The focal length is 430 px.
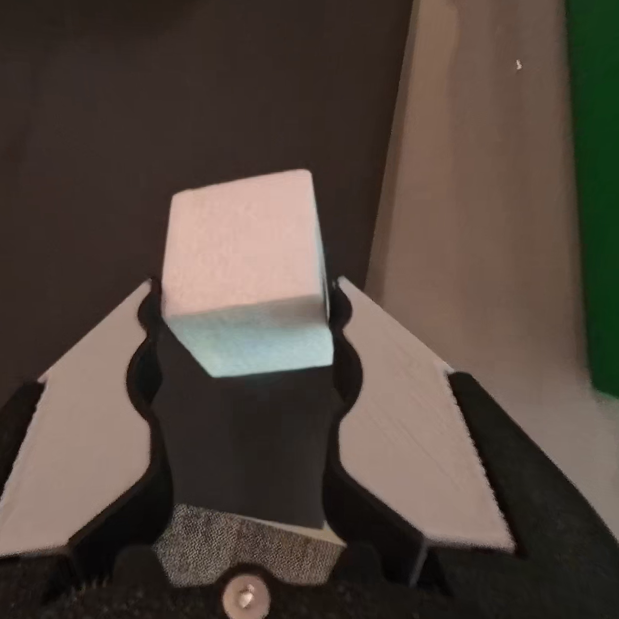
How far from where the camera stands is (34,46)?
0.194 meters

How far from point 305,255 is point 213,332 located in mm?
36

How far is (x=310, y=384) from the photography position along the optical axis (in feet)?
0.635

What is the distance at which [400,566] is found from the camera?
0.067m

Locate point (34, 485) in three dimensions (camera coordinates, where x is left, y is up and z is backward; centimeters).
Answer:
(4.4, -2.9, -6.2)

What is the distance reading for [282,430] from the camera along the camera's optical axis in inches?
7.51

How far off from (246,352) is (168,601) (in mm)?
95

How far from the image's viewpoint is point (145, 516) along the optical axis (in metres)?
0.066

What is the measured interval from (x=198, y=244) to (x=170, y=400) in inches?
3.61

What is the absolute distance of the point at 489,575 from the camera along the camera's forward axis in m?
0.061

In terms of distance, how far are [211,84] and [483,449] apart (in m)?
0.195

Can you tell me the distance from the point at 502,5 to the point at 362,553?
0.851 feet

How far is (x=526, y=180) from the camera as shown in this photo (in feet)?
0.748

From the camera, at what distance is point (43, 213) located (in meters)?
0.190

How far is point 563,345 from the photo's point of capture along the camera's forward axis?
229 millimetres

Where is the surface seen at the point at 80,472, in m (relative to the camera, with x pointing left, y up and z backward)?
(0.038, -0.027, -0.065)

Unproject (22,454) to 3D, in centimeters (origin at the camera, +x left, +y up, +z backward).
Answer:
(5.0, -2.5, -6.7)
